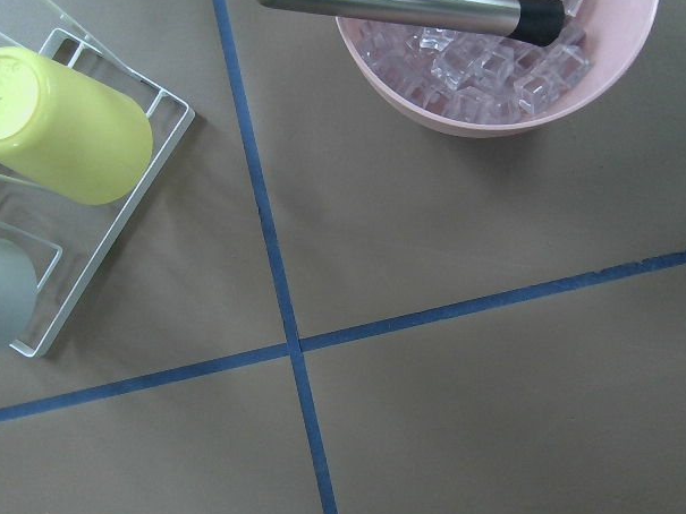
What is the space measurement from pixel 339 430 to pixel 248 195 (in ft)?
0.634

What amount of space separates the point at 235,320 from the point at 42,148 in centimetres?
18.1

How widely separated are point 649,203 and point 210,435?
0.375m

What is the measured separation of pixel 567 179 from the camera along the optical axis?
40.0 centimetres

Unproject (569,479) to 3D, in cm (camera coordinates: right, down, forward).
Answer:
(16.6, 16.3, 38.1)

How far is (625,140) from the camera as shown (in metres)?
0.400

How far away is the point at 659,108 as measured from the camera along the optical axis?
1.314 ft

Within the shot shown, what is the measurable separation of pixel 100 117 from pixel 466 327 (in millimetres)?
282

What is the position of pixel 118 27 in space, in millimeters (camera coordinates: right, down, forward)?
(-183, -187, 432)

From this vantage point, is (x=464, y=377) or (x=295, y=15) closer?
(x=464, y=377)

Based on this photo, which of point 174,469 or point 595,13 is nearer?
point 595,13

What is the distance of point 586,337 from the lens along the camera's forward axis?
389mm

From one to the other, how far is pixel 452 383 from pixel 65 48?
0.408 m

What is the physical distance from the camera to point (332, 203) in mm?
409

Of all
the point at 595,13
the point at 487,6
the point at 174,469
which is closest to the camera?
the point at 487,6

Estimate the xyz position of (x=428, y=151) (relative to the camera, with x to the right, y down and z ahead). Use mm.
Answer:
(66, -82, 408)

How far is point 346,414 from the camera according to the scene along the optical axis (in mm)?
394

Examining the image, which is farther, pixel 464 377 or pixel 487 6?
pixel 464 377

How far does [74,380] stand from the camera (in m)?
0.409

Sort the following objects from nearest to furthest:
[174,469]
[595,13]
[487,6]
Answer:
[487,6] → [595,13] → [174,469]

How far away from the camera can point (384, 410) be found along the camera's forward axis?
1.290 feet

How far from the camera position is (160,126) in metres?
0.422

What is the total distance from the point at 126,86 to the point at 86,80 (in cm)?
12.8
